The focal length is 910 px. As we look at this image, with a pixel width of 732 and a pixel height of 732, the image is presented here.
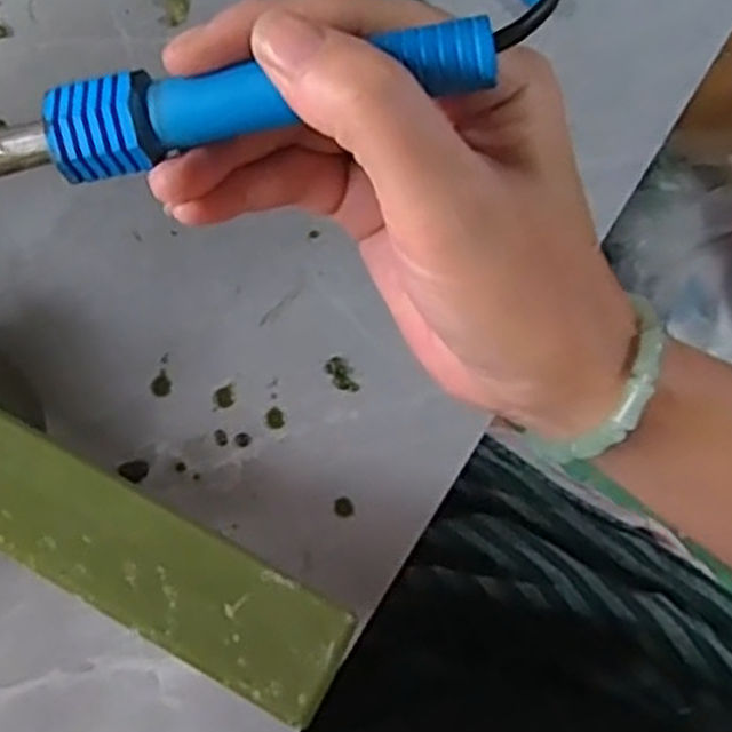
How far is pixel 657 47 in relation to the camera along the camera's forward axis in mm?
428

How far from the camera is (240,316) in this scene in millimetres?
367

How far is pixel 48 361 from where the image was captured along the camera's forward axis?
0.350m

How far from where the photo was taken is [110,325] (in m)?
0.358

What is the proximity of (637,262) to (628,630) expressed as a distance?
570 millimetres

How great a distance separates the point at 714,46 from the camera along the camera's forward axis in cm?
43.1

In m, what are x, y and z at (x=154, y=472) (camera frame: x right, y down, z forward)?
(-0.081, 0.040, 0.349)

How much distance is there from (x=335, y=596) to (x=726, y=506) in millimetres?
141

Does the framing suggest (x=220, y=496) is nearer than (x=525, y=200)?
No

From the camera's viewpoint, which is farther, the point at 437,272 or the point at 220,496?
the point at 220,496

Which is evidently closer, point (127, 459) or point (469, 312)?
point (469, 312)

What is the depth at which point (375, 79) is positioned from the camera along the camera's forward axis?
7.50 inches

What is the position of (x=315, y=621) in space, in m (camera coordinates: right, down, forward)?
(-0.015, 0.069, 0.259)

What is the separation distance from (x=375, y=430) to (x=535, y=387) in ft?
0.448

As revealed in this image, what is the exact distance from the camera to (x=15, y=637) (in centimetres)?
32.8

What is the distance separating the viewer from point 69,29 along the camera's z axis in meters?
0.382

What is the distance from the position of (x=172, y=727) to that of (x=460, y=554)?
21.7 centimetres

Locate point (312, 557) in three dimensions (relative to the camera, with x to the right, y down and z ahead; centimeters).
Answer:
(-2.1, 7.1, 35.3)

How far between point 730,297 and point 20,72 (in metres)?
0.805

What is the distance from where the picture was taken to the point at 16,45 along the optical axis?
375mm

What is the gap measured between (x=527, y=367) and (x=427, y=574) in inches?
11.61
